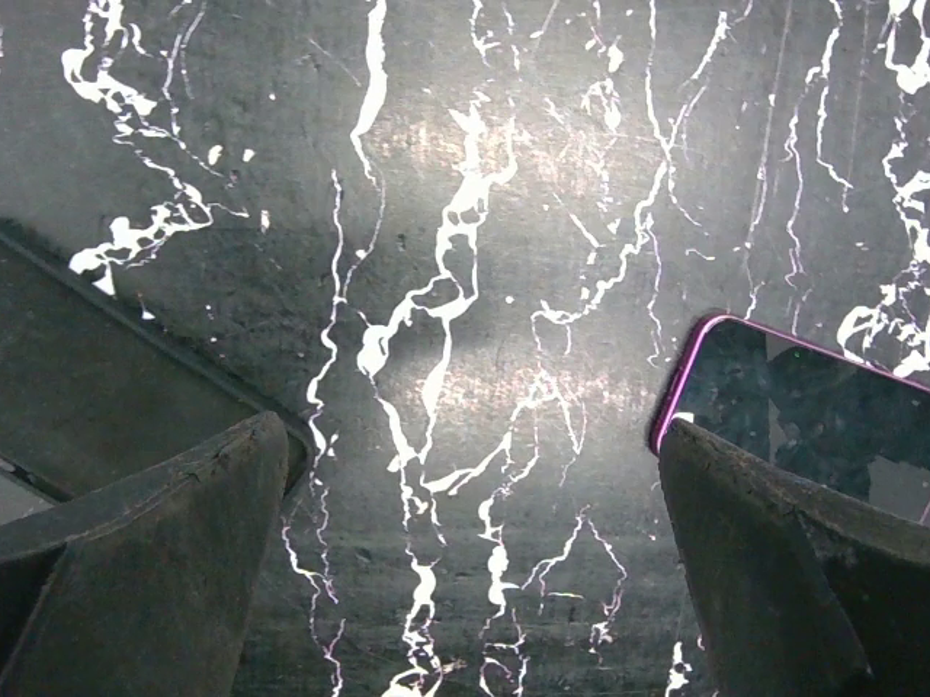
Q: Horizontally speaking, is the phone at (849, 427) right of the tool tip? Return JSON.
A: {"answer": true}
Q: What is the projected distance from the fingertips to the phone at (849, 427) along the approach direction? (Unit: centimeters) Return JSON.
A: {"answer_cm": 7.6}
